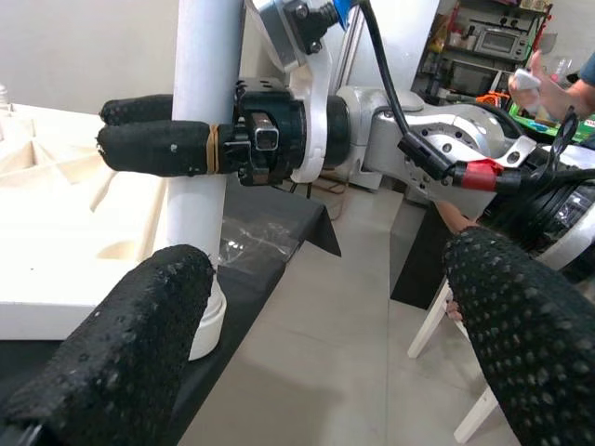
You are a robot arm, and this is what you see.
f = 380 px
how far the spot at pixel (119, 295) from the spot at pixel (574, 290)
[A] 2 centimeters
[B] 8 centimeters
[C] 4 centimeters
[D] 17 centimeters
B
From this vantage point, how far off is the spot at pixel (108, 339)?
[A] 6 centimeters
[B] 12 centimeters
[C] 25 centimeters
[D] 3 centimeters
A
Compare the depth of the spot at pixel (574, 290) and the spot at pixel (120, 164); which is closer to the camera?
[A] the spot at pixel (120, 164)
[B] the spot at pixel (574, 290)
B
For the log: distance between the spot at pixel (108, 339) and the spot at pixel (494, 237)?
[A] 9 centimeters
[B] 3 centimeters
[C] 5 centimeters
A
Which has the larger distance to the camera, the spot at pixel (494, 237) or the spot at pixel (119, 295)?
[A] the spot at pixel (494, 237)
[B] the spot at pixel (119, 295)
A
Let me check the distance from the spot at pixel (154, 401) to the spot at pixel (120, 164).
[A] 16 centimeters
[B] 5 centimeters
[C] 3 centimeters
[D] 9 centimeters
A
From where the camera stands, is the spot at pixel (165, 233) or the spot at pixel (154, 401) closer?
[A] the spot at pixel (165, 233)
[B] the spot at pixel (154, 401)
B
